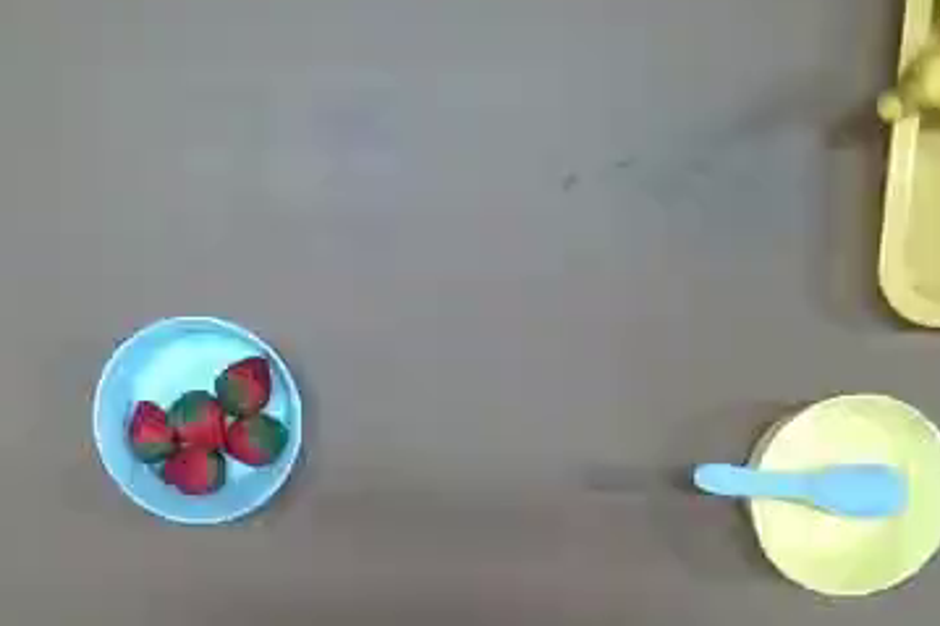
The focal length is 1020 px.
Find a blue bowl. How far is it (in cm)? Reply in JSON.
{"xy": [113, 381], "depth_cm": 58.5}
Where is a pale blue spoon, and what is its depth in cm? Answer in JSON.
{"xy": [799, 485], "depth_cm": 58.6}
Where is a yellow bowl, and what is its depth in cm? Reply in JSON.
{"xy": [878, 556], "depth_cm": 59.9}
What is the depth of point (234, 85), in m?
0.590
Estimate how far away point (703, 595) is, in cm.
64.2
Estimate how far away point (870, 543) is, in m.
0.607
